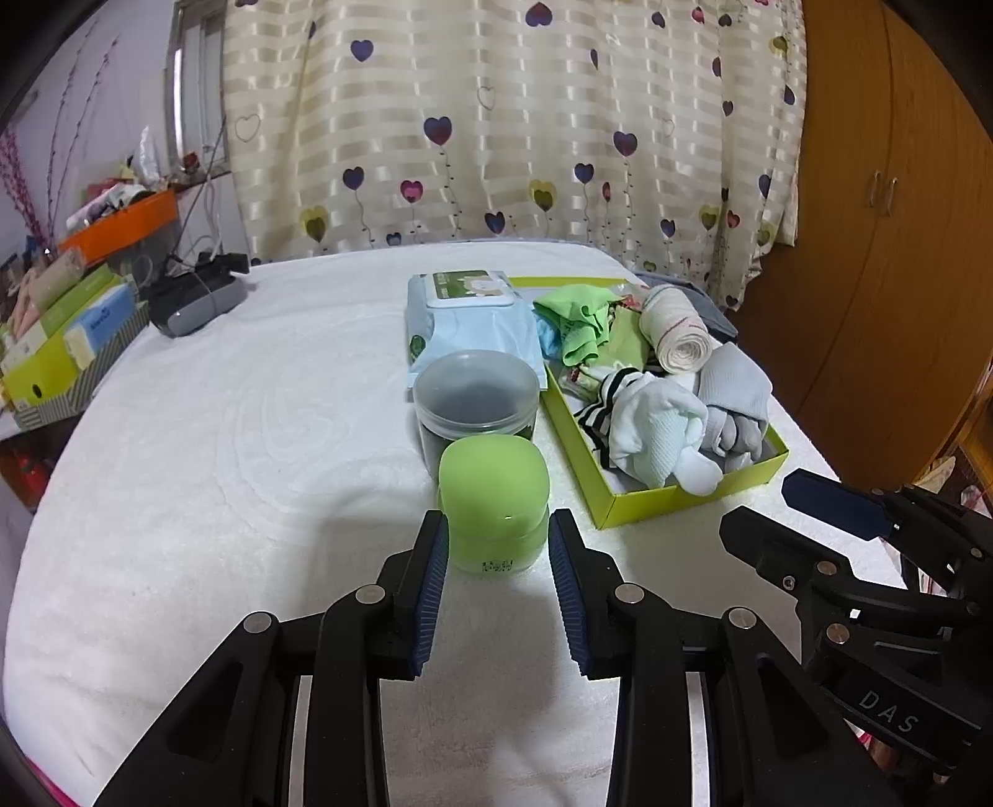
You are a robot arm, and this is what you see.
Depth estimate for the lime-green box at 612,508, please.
19.1 cm

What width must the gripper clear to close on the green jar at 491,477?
4.4 cm

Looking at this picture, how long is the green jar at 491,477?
6.6 cm

